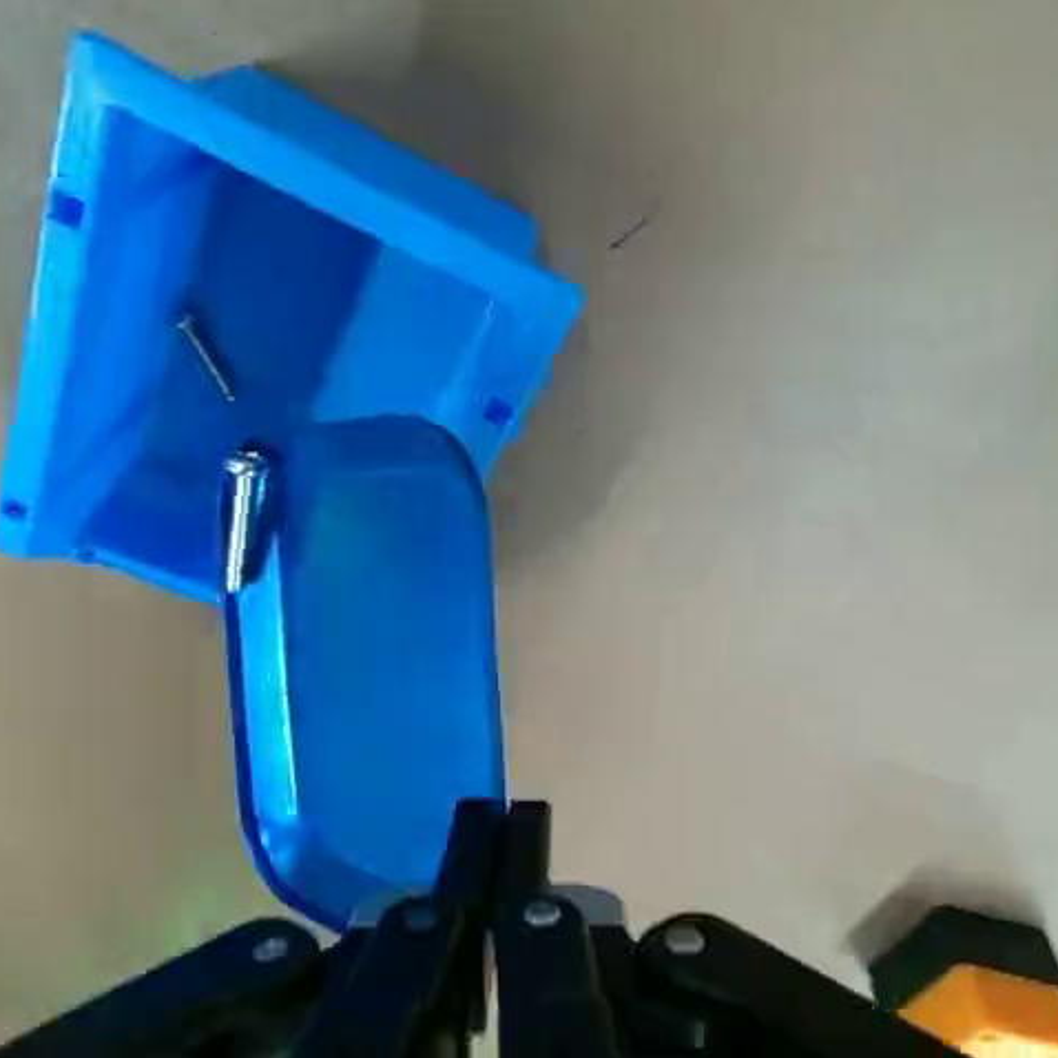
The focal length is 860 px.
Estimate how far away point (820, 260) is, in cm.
25.8
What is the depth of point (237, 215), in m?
0.26
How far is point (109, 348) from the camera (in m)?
0.23
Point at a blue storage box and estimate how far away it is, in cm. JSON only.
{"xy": [355, 282], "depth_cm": 26.7}
